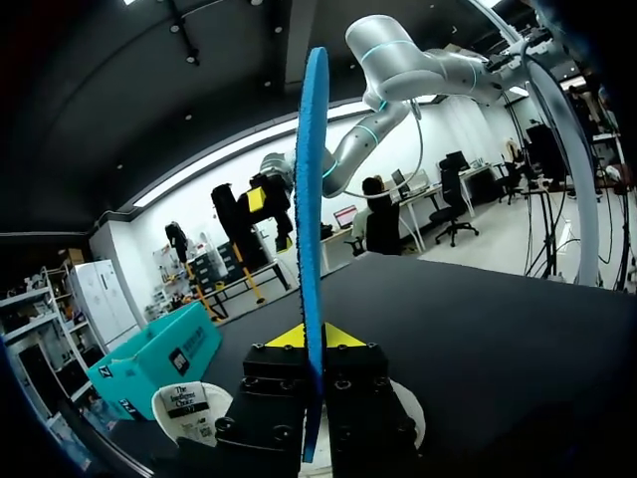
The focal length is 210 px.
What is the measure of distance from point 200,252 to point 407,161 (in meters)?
3.867

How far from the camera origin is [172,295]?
2.794 meters

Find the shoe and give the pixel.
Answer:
(189, 408)

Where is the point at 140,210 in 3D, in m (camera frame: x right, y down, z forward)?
(-3.104, -0.596, 2.717)

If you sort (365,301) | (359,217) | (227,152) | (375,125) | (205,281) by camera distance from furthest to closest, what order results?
1. (227,152)
2. (205,281)
3. (359,217)
4. (375,125)
5. (365,301)

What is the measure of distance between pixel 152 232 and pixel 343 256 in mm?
3291

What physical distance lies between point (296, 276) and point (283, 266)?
0.814ft

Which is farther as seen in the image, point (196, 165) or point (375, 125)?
point (196, 165)

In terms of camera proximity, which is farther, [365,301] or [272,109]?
[272,109]

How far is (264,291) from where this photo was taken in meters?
3.106

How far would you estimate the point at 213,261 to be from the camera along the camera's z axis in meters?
2.677

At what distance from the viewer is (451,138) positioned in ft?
11.624

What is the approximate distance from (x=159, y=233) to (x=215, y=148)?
5.649ft

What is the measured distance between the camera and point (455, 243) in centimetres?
242.5

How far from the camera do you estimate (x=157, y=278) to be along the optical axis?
2.826 meters

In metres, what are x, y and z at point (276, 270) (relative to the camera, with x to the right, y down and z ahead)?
(-0.564, 0.363, 2.888)

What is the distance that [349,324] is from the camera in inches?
16.97

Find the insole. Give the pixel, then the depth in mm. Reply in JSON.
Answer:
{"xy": [311, 189], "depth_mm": 71}

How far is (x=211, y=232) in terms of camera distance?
117.27 inches
